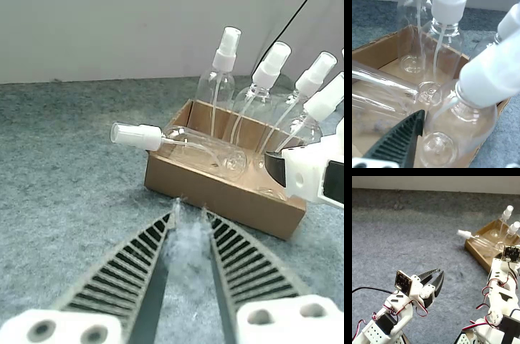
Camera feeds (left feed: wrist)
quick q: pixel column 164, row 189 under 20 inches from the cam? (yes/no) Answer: Yes
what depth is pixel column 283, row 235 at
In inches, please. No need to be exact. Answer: 12 inches
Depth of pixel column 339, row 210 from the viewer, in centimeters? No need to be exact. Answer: 36 centimeters
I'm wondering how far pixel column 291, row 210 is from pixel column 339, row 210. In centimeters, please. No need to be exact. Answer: 12 centimeters
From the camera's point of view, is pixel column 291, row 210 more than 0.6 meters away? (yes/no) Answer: No
